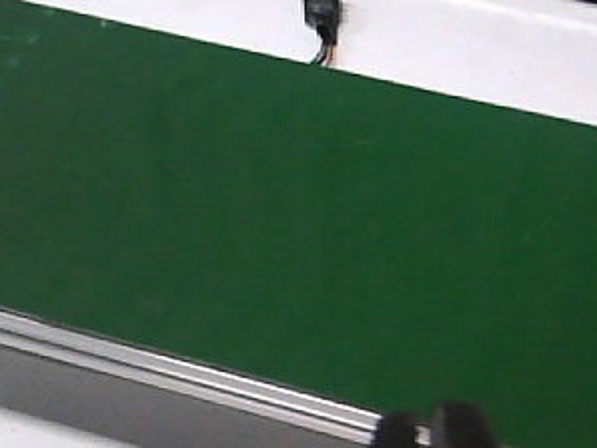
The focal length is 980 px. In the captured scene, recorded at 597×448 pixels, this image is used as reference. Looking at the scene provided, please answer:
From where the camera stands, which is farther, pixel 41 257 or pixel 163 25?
pixel 163 25

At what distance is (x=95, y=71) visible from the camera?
0.415 metres

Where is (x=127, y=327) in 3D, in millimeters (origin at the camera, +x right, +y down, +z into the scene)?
(-55, 33, 330)

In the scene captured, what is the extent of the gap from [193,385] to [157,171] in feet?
0.292

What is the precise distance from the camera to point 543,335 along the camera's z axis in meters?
0.317

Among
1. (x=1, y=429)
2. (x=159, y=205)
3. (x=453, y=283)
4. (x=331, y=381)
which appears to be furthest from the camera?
(x=1, y=429)

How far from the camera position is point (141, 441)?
374mm

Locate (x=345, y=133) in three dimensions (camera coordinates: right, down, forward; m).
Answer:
(0.018, -0.035, 0.383)

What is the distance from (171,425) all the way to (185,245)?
63 mm

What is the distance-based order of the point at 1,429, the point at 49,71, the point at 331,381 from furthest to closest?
1. the point at 49,71
2. the point at 1,429
3. the point at 331,381

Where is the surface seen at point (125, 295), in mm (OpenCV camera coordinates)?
(-57, 24, 338)

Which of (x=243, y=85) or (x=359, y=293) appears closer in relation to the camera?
(x=359, y=293)

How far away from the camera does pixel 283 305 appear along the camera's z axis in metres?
0.332

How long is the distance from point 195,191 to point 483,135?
0.111 m

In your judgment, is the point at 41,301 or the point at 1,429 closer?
the point at 41,301

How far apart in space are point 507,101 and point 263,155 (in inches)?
6.57

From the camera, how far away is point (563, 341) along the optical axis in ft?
1.031

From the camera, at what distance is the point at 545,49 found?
0.514m

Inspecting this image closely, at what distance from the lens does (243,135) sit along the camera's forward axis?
385 mm

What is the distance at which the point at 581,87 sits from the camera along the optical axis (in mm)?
493

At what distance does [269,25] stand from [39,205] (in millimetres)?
213

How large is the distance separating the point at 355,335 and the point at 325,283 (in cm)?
2.3

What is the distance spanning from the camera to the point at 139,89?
1.331ft
